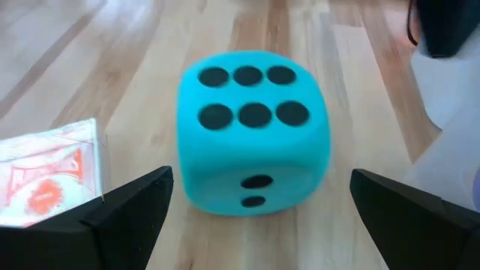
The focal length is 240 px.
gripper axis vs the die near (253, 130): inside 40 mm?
yes
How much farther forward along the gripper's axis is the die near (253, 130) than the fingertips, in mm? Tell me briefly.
Approximately 12 mm.
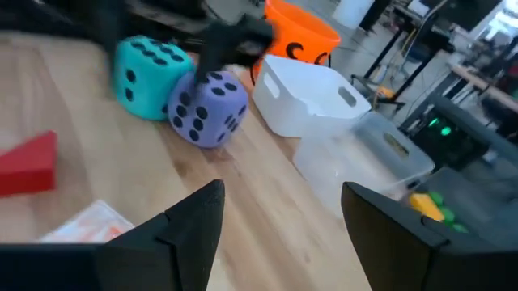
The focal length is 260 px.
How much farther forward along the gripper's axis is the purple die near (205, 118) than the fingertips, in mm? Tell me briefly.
Approximately 212 mm.
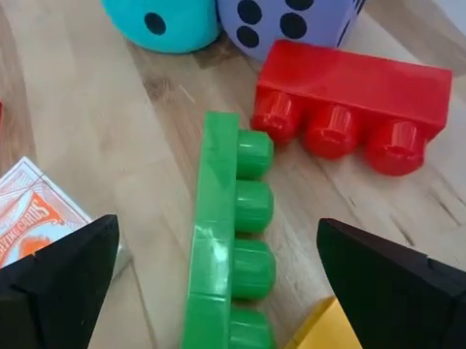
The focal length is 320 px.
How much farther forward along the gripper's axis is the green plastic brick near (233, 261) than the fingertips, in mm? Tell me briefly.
Approximately 23 mm.
